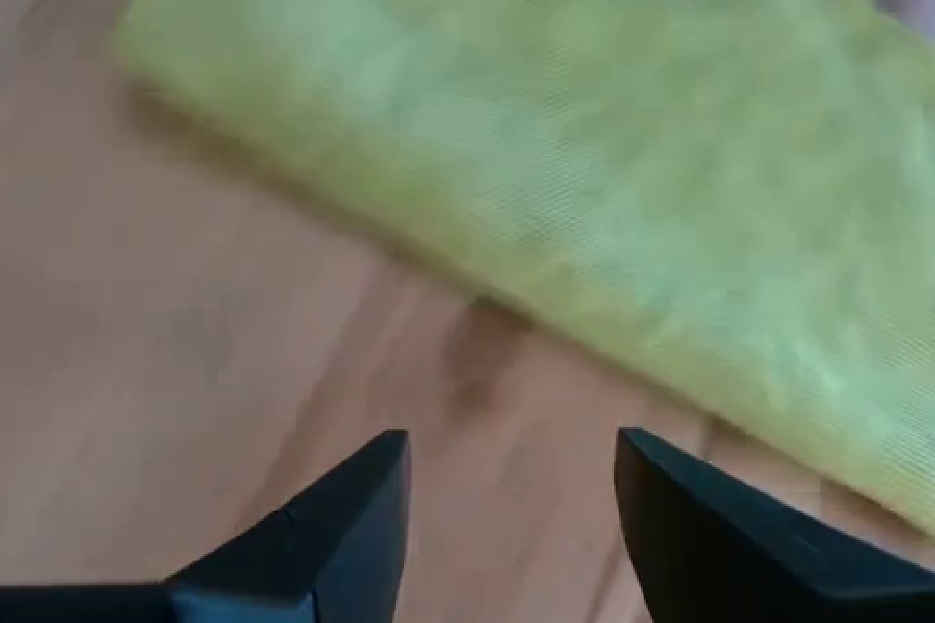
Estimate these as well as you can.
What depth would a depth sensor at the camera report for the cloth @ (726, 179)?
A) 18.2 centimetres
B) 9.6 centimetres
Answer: A) 18.2 centimetres
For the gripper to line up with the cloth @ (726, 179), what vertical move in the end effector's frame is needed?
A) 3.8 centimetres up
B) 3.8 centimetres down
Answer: A) 3.8 centimetres up
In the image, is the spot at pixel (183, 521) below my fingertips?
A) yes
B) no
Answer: A) yes
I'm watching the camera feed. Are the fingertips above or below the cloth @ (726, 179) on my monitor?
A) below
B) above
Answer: A) below
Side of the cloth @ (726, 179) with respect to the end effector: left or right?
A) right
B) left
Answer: A) right
